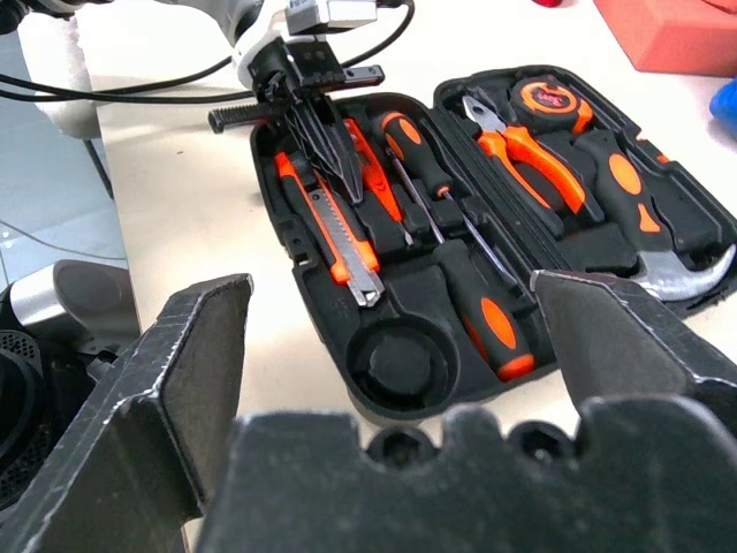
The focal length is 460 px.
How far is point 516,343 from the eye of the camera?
24.3cm

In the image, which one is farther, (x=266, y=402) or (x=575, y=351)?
(x=266, y=402)

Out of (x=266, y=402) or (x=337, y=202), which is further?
(x=337, y=202)

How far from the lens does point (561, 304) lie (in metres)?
0.092

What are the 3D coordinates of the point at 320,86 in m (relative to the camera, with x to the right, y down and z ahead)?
(-0.028, -0.126, 0.302)

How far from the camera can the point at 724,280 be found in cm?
28.6

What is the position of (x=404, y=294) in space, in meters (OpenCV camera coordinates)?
(0.024, 0.011, 0.260)

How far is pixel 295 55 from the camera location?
11.45 inches

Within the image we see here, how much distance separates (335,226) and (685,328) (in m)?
0.234

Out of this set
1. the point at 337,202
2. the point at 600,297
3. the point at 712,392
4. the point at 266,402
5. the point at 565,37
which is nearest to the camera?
the point at 712,392

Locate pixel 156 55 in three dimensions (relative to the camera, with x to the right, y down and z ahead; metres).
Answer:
(-0.186, -0.198, 0.407)

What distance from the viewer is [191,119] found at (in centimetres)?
35.8

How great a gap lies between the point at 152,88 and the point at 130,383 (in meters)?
0.388

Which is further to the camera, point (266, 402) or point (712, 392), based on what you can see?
point (266, 402)

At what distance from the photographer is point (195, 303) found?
7.5 centimetres

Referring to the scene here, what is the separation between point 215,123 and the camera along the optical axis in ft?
1.001

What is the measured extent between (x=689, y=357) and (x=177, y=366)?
7.0cm

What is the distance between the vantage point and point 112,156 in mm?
335

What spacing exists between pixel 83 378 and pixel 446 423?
0.398 meters

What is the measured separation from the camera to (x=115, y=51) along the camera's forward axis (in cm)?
40.8

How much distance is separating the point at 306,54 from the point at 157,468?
0.289 metres

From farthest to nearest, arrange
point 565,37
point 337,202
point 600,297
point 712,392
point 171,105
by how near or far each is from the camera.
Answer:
point 565,37
point 171,105
point 337,202
point 600,297
point 712,392

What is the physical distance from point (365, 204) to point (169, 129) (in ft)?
0.568
